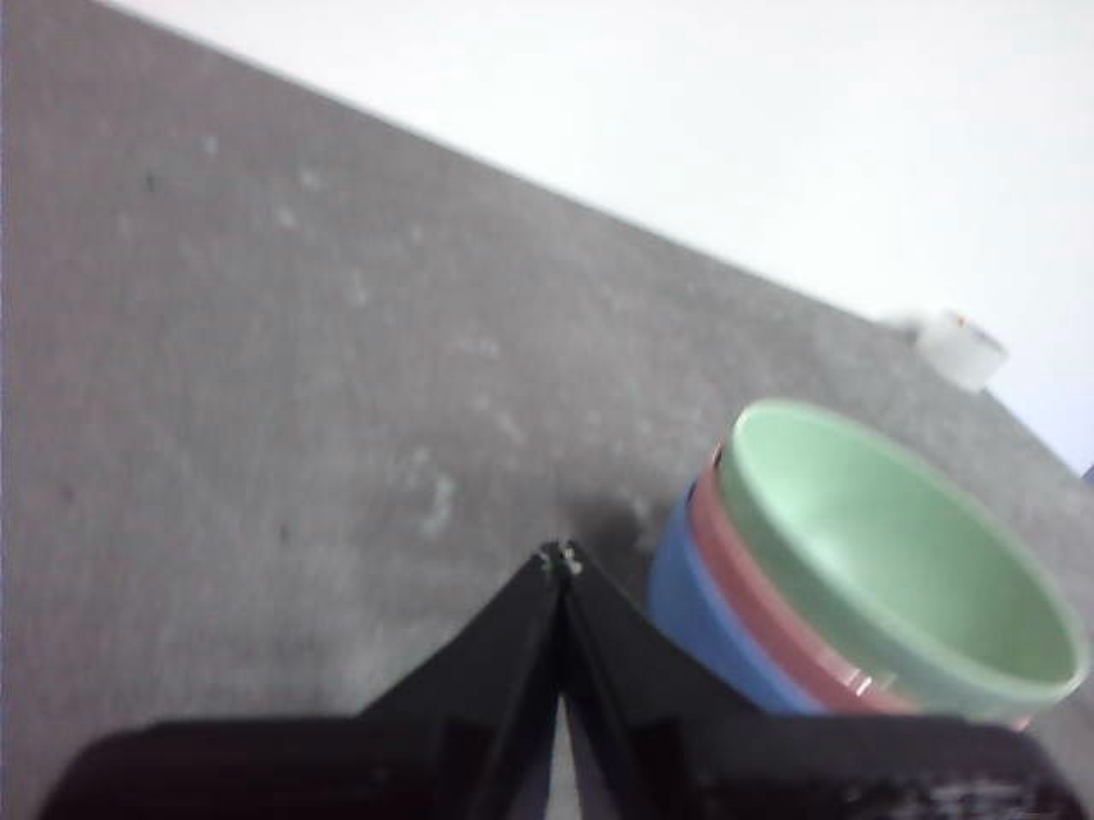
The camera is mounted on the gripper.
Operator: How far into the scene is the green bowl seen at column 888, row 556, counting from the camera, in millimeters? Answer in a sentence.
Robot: The range from the camera to the green bowl seen at column 888, row 556 is 366 mm.
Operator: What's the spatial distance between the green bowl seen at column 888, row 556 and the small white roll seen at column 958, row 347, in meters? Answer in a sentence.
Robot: The green bowl seen at column 888, row 556 and the small white roll seen at column 958, row 347 sit about 0.801 m from each other.
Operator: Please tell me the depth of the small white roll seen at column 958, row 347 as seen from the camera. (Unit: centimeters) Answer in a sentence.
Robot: In this image, the depth of the small white roll seen at column 958, row 347 is roughly 105.2 cm.
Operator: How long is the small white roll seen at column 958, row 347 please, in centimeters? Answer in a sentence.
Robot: The overall length of the small white roll seen at column 958, row 347 works out to 11.9 cm.
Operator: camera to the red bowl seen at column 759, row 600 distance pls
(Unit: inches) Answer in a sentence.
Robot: The estimated depth of the red bowl seen at column 759, row 600 from the camera is 9.9 in.
